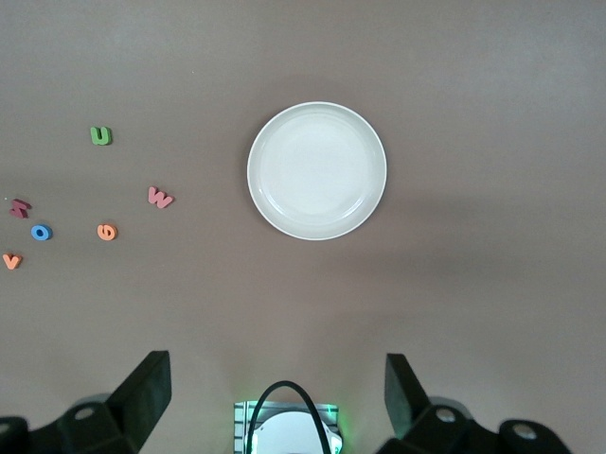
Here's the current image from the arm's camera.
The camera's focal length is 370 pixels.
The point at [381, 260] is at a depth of 23.4 inches.
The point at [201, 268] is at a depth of 23.2 inches.
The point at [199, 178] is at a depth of 21.4 inches.
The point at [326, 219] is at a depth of 22.1 inches.
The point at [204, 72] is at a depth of 19.5 inches.
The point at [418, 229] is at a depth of 22.7 inches.
